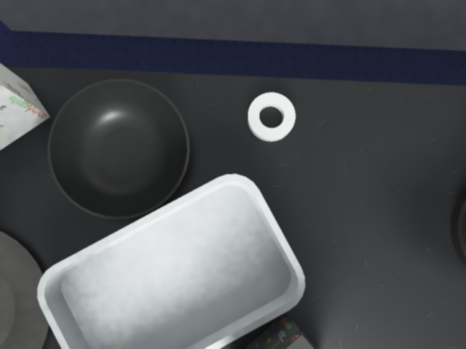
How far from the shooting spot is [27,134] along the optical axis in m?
0.836

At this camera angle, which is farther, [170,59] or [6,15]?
[170,59]

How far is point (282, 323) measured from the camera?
2.543ft

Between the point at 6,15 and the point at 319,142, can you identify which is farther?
the point at 6,15

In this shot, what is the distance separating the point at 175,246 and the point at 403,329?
0.307 m

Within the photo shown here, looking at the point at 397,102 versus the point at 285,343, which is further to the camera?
the point at 397,102

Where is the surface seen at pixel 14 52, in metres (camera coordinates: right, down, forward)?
(-0.568, -0.317, 1.693)

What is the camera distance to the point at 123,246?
0.823m

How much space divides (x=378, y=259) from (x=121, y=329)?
13.19 inches

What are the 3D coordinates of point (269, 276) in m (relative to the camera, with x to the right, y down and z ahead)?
(0.045, 0.129, 0.823)

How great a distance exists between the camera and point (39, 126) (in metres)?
0.837

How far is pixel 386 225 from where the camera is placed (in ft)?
2.735

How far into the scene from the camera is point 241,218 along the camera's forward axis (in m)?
0.828

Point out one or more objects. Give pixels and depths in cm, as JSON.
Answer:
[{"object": "bowl", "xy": [118, 149], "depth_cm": 83.2}]

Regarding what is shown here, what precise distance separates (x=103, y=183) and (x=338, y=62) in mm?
1028

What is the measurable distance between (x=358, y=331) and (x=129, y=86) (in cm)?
41.9

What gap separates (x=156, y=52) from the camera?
1.699 meters

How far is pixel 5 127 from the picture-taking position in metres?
0.770
